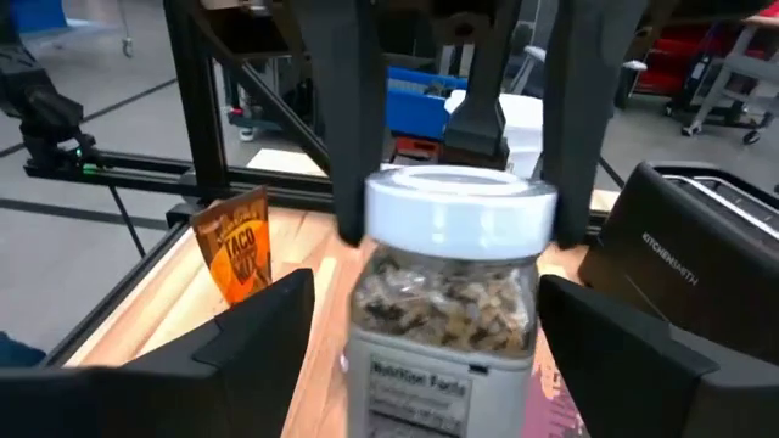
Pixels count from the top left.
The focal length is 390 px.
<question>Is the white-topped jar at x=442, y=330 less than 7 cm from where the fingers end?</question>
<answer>Yep</answer>
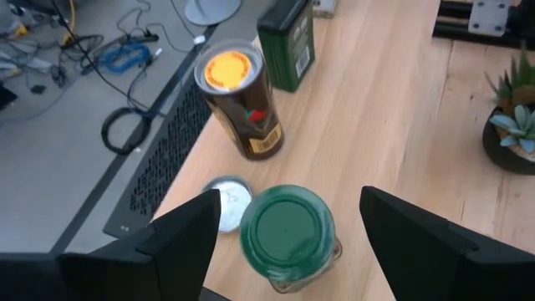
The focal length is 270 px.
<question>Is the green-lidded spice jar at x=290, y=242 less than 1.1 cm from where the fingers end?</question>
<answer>Nope</answer>
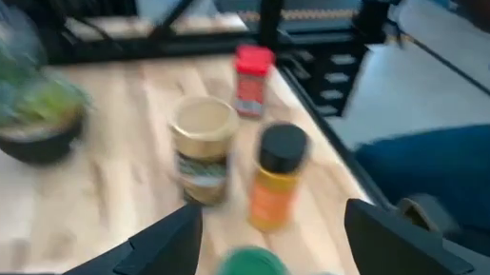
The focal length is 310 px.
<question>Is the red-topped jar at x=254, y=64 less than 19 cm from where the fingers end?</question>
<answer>Nope</answer>
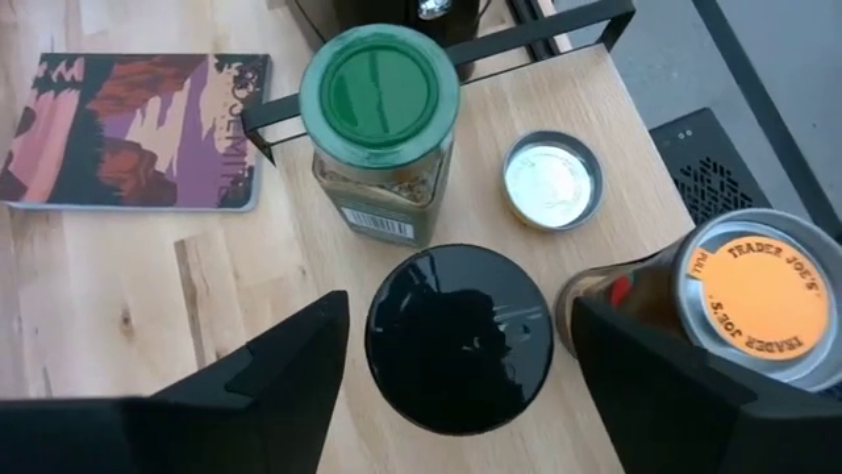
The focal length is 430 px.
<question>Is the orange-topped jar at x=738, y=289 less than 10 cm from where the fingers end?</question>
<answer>Yep</answer>
